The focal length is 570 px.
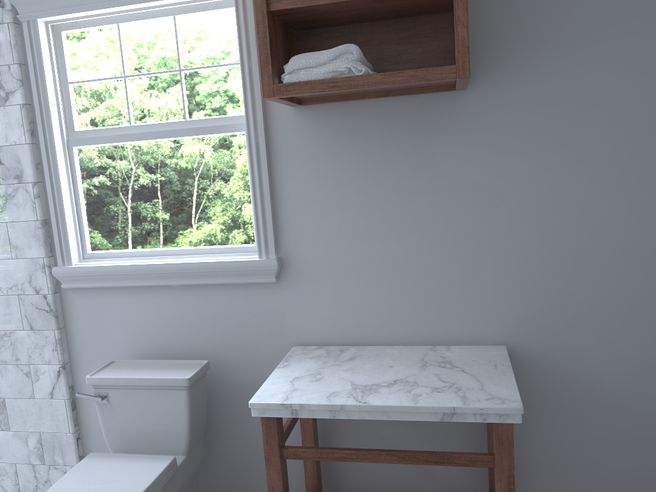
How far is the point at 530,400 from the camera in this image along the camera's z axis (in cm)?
216

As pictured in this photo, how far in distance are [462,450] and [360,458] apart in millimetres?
645

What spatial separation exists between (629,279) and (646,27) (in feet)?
2.79

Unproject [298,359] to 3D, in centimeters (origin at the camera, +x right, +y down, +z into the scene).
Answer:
(-11, 43, 215)

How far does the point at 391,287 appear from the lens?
220 centimetres

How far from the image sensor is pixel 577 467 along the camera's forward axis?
85.1 inches

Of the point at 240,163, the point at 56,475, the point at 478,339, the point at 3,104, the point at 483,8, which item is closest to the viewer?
the point at 483,8

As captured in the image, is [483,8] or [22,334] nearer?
[483,8]

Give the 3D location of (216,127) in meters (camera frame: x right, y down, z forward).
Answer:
(-0.45, -0.47, 2.28)

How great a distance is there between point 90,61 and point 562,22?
1445cm

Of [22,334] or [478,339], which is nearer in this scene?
[478,339]

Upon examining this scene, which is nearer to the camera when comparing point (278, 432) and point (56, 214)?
point (278, 432)

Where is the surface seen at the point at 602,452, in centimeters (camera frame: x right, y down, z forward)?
(103, 78, 213)

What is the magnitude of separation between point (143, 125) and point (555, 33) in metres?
1.62

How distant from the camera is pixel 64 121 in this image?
2.43 metres

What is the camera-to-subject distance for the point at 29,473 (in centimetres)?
439

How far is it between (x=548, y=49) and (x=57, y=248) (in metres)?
2.10

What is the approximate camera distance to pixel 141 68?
14.3 metres

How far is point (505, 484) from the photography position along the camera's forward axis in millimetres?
1685

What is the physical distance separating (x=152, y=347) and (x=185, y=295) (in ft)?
0.96

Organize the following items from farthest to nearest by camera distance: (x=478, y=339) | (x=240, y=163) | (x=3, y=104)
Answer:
(x=240, y=163) → (x=3, y=104) → (x=478, y=339)

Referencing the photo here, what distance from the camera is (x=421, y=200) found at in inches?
83.5

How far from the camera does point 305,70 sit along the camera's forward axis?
5.91 ft
